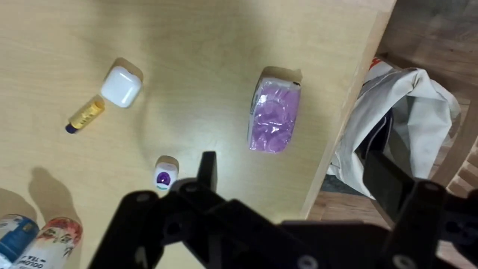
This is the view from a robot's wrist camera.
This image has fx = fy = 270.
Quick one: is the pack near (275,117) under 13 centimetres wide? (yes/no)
Yes.
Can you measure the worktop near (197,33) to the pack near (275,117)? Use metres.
~0.157 metres.
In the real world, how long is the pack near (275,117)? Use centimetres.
~11.4 centimetres.
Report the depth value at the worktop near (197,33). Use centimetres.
~36.7 centimetres.
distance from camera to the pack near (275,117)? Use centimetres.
~39.6 centimetres.
